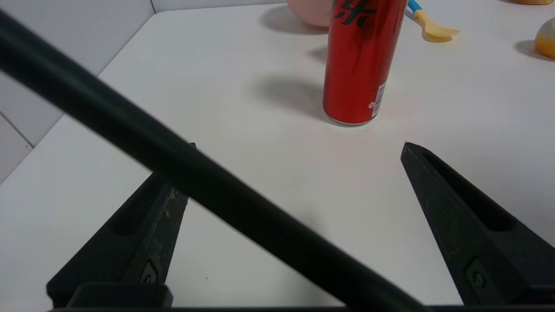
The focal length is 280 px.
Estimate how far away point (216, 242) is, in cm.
19.2
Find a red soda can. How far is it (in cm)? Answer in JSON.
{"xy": [367, 20], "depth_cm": 20.5}
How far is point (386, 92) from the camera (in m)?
0.31
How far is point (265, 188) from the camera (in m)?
0.22
